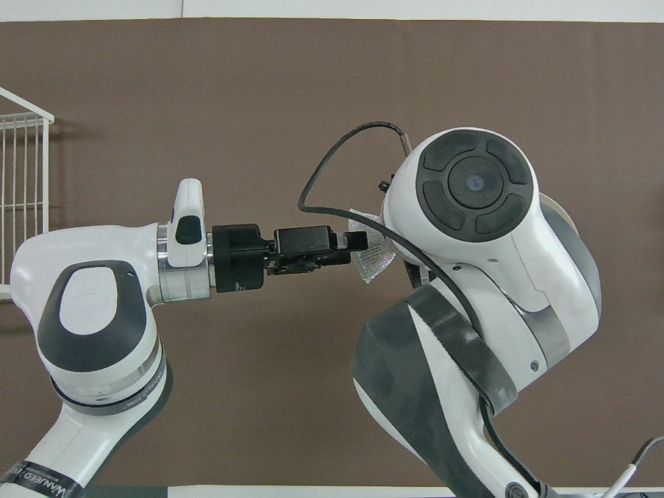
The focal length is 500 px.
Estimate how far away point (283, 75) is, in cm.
88.9
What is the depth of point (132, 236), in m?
0.508
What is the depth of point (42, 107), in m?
0.859
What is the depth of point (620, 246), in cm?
85.1
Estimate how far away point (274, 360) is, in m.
0.838
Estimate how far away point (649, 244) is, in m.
0.850
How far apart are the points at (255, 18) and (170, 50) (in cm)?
15.9
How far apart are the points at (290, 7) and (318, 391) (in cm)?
67.3
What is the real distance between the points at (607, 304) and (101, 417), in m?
0.738
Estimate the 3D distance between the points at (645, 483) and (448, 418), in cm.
68.8
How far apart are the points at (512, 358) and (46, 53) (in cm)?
97.7
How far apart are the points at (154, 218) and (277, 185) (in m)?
0.213
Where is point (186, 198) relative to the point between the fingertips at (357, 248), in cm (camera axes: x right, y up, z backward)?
-16.0, 5.2, 11.3
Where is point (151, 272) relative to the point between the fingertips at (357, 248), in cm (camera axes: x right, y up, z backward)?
-19.6, -2.1, 10.8
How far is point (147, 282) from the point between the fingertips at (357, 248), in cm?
22.9
